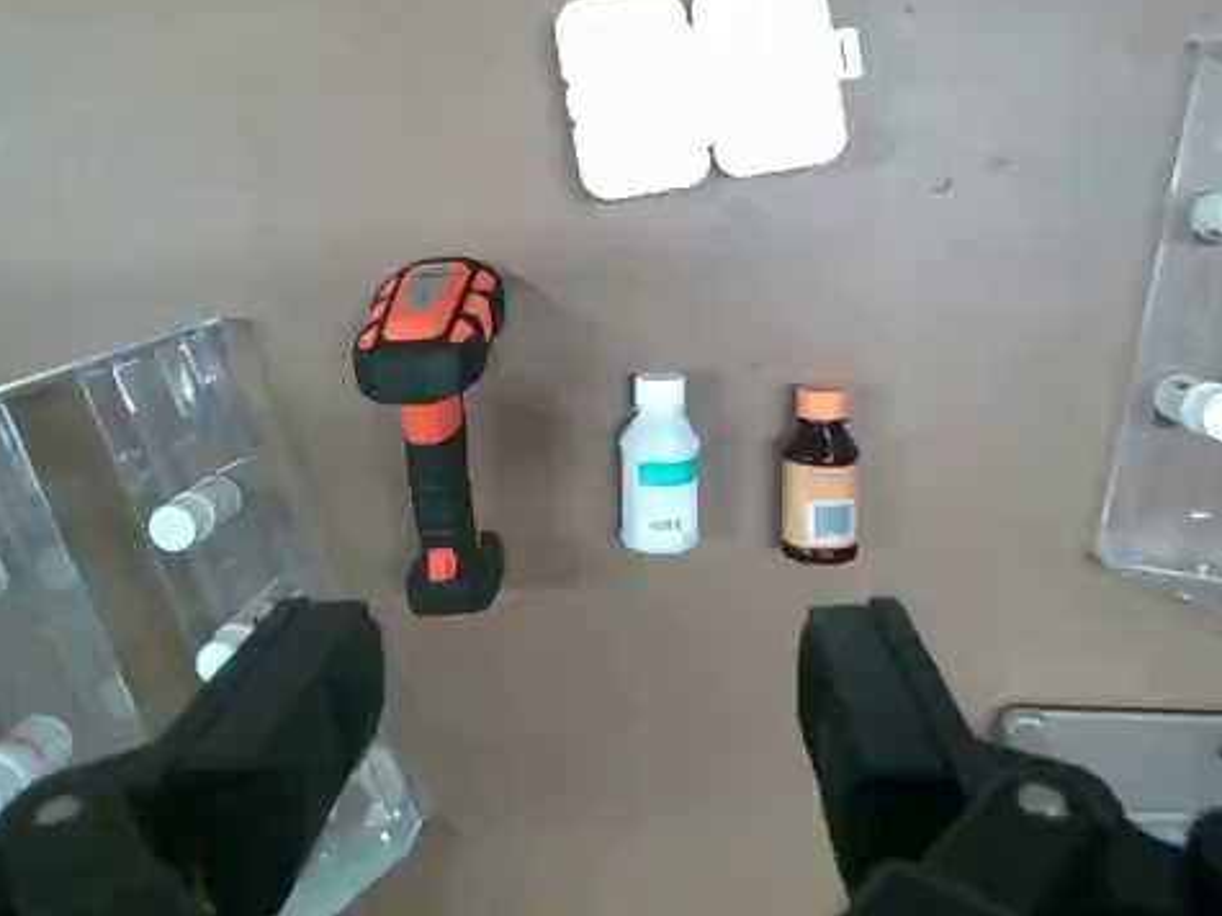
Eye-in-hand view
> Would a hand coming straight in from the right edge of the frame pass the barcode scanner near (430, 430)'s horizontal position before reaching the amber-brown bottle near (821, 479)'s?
No
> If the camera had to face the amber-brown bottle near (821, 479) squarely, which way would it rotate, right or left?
Right
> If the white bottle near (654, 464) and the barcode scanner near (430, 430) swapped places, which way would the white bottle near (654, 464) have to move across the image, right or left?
Left
